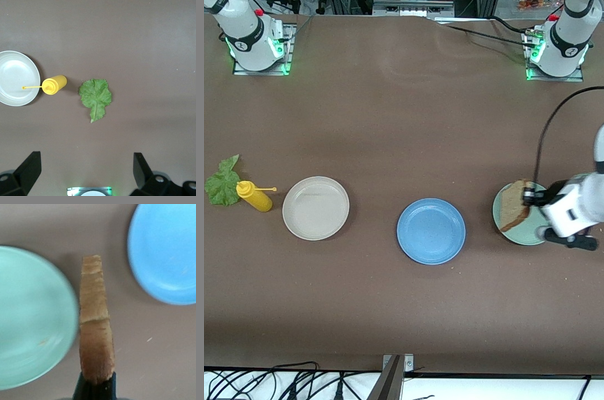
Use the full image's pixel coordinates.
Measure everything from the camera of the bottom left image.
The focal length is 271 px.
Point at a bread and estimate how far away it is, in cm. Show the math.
Position in the image: (94, 325)
Edges: (80, 321), (109, 319)
Size in the image = sqrt((109 - 80)**2 + (321 - 319)**2) = 29 px
Physical size ~ 1.6 cm
Depth = focal length * physical size / size in the image = 271 * 1.6 / 29 = 15.0 cm
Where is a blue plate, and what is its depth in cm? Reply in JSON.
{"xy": [190, 233], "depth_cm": 39.5}
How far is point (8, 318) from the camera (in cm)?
36.4
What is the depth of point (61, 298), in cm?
37.1
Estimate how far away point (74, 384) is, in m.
0.44
